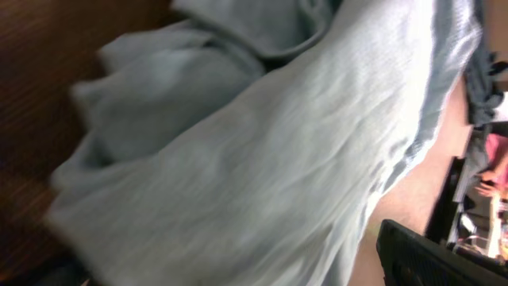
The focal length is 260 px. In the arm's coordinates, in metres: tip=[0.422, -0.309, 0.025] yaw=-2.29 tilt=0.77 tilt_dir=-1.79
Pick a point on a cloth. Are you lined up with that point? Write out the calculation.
Cloth: pixel (219, 195)
Going straight down, the gripper lands at: (203, 207)
Error right in the image ≈ -0.027 m, ignoring height (the point only appears right of the landing spot because of the viewpoint)
Error up in the image ≈ 0.026 m
Image right, in the arm's axes = (cos(yaw), sin(yaw)) = (cos(-2.29), sin(-2.29)) = (-0.659, -0.752)
Image up, in the arm's axes = (-sin(yaw), cos(yaw)) = (0.752, -0.659)
Move = error right * image right + error up * image up = -0.027 * (-0.659, -0.752) + 0.026 * (0.752, -0.659) = (0.037, 0.003) m
Goal = tip + move = (0.422, -0.309) + (0.037, 0.003) = (0.459, -0.306) m
Length of the move = sqrt(0.037^2 + 0.003^2) = 0.037 m
Lined up (within 0.02 m)? 0.037 >= 0.02, so no
